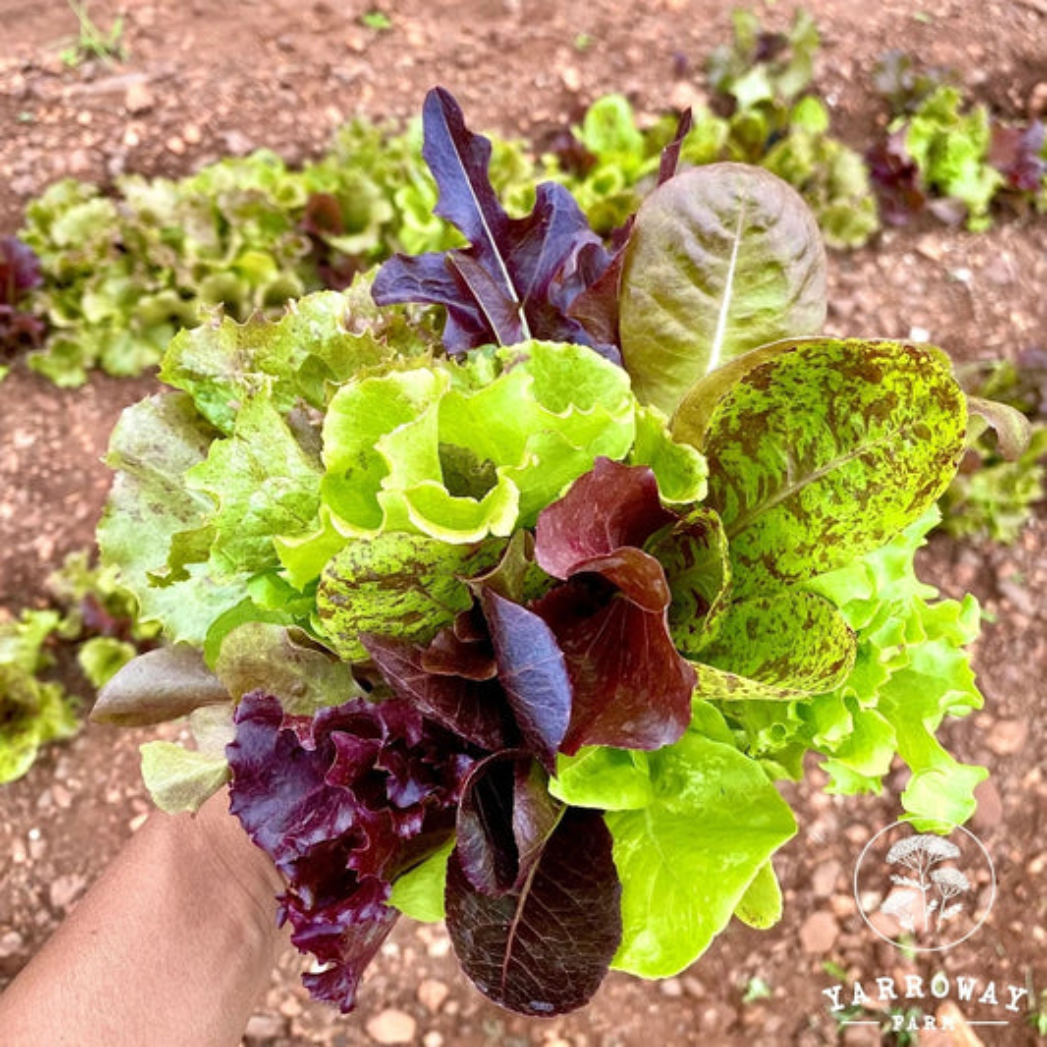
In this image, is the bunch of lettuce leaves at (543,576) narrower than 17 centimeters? No
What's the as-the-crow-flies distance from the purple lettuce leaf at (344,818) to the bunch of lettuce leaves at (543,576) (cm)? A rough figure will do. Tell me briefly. Roughly 8 centimeters.
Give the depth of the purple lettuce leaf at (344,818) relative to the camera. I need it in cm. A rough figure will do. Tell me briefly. About 42 centimeters.
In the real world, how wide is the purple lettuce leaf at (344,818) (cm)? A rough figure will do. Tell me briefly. Looks like 6 centimeters.
